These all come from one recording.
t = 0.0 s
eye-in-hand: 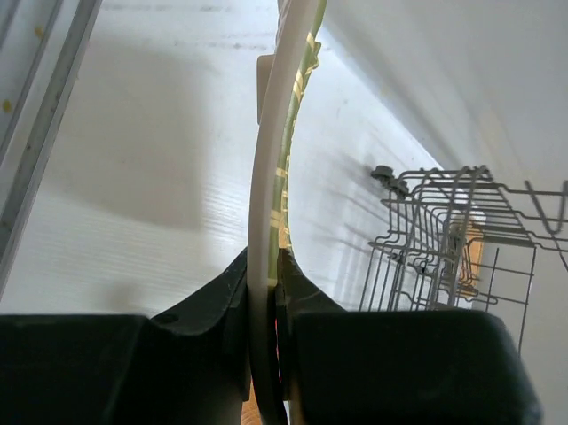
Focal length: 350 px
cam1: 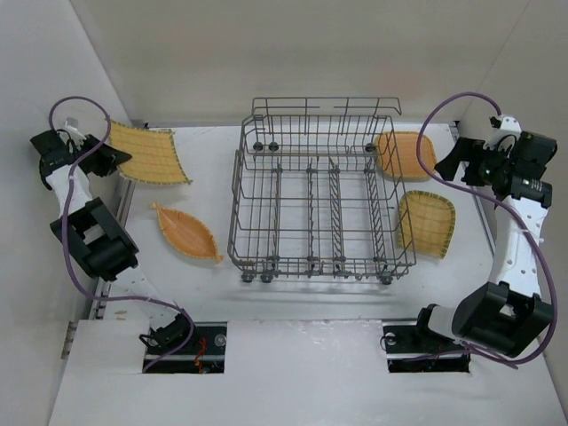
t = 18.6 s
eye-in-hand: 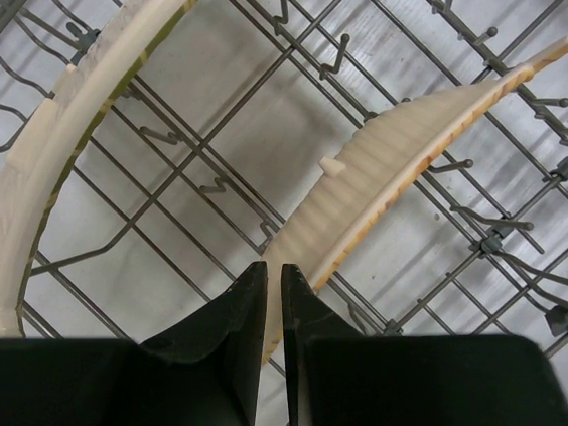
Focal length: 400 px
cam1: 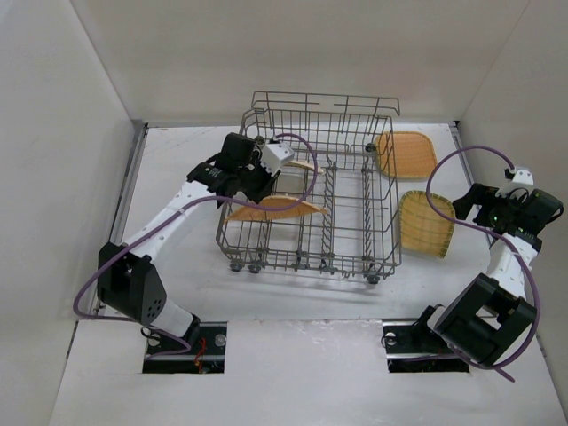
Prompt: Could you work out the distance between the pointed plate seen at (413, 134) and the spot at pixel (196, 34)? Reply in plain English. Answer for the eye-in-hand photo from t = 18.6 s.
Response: The pointed plate seen at (413, 134) and the spot at pixel (196, 34) sit about 225 mm from each other.

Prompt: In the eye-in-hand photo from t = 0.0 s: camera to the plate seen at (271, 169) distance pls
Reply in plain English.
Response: The camera sees the plate seen at (271, 169) at a depth of 91 mm.

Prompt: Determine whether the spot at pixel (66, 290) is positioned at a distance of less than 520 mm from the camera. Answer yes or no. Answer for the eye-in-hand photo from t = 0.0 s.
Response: Yes

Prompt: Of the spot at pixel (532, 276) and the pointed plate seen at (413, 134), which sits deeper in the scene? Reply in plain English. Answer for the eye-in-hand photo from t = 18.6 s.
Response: Of the spot at pixel (532, 276) and the pointed plate seen at (413, 134), the one with the larger depth is the spot at pixel (532, 276).

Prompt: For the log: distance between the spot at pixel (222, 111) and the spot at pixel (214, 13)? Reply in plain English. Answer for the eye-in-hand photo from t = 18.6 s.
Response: Measured in 3D, the distance from the spot at pixel (222, 111) to the spot at pixel (214, 13) is 75 mm.

